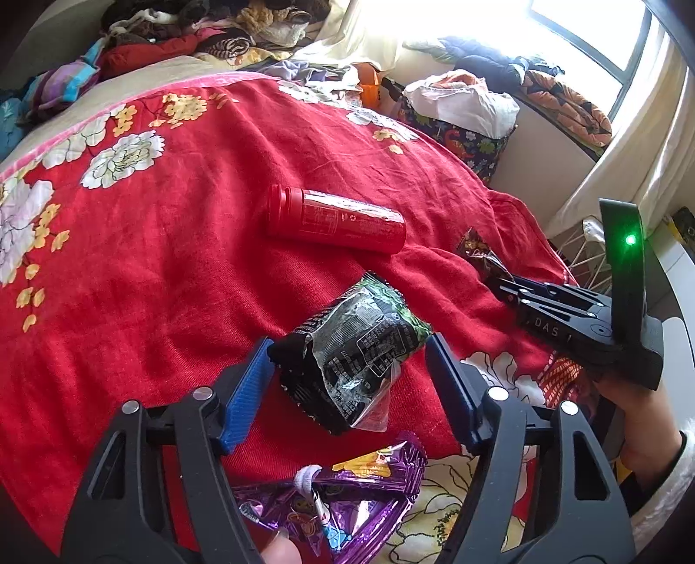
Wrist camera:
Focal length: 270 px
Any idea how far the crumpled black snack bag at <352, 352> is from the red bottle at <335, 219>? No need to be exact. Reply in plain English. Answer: The Euclidean distance from the crumpled black snack bag at <352, 352> to the red bottle at <335, 219> measures 3 in.
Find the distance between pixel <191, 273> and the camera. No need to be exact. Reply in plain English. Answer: Seen from the camera, pixel <191, 273> lies at a depth of 5 in.
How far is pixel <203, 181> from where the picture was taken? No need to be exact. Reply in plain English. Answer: The depth at pixel <203, 181> is 7 in.
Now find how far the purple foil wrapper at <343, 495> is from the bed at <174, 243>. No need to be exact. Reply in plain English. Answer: The straight-line distance between the bed at <174, 243> and the purple foil wrapper at <343, 495> is 6 in.
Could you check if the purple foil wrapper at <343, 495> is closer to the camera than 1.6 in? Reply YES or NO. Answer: NO
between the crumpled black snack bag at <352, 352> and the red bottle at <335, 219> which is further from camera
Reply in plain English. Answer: Of the crumpled black snack bag at <352, 352> and the red bottle at <335, 219>, the one farther from the camera is the red bottle.
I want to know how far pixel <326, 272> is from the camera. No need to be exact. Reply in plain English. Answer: The depth of pixel <326, 272> is 6 in.
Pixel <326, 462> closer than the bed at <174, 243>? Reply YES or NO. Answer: YES
